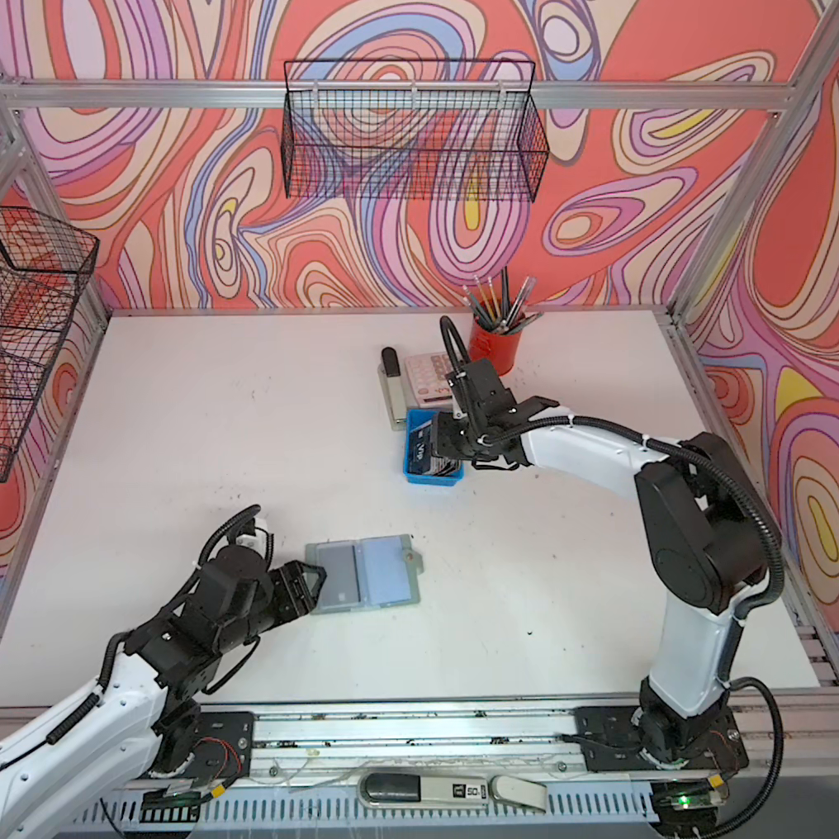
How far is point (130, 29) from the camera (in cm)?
87.4
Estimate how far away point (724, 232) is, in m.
1.129
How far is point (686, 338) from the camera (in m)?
1.266
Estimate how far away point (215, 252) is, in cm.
117.6
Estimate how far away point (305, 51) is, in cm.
90.7
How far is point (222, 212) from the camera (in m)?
1.110
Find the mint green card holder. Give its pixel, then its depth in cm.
(368, 572), 88.5 cm
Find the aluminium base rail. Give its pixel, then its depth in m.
(458, 760), 0.738 m
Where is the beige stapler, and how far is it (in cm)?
(391, 359), 109.3 cm
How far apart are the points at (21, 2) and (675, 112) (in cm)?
99.2
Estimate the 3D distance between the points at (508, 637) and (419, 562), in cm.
15.6
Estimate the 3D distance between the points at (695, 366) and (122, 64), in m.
1.166
